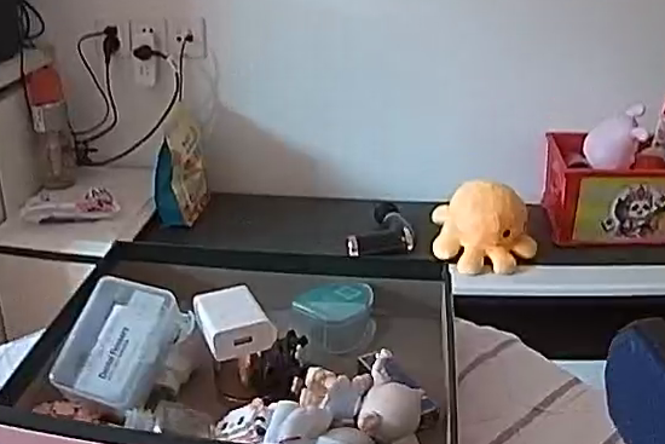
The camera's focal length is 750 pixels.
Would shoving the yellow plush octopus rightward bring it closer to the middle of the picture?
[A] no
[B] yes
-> A
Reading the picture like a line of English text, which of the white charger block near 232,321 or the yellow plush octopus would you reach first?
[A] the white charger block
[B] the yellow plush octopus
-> A
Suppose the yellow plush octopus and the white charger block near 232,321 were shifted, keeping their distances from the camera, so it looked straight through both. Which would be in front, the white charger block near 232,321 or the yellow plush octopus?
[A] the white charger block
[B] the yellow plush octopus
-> A
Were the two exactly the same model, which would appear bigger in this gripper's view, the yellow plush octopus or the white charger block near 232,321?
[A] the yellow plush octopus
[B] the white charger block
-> B
